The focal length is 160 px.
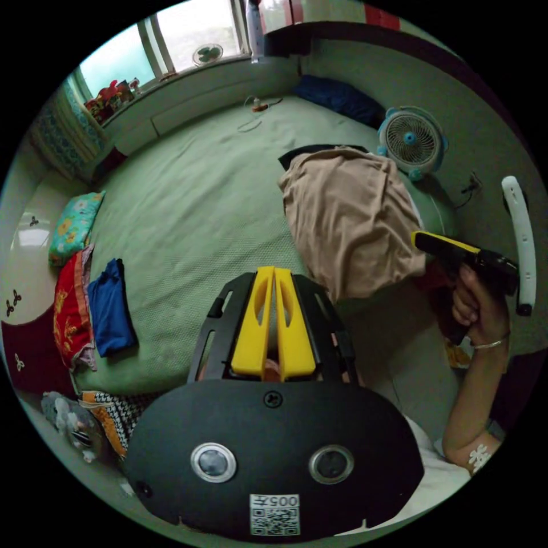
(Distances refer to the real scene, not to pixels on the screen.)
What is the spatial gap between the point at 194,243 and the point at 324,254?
42.9 cm

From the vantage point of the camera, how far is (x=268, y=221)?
0.50 meters

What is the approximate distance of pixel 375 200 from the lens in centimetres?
30.1

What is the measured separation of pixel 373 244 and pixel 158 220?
0.77 meters

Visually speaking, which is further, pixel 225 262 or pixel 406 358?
pixel 406 358

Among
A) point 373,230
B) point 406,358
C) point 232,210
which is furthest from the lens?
point 406,358

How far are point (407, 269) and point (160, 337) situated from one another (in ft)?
2.47

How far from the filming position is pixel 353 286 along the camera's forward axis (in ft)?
1.07

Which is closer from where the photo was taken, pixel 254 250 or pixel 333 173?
pixel 333 173

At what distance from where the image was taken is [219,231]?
508 millimetres

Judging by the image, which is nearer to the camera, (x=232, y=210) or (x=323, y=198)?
(x=323, y=198)

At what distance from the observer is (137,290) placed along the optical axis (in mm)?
469

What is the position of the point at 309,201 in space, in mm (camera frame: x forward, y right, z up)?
(346, 73, 177)

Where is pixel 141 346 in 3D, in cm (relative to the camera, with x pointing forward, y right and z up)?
(42.7, -50.2, -25.1)

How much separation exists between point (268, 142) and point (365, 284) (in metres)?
0.81

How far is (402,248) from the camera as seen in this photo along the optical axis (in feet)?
1.00

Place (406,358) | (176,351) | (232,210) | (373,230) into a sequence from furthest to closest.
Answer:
1. (406,358)
2. (232,210)
3. (176,351)
4. (373,230)

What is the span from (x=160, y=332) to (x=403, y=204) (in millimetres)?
825

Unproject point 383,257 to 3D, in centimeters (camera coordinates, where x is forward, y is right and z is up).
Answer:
(30.2, 23.1, 4.4)

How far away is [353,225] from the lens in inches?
11.94

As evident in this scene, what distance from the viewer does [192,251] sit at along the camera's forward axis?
49.9cm

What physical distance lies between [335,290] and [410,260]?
0.20 m

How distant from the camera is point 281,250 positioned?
0.47 meters
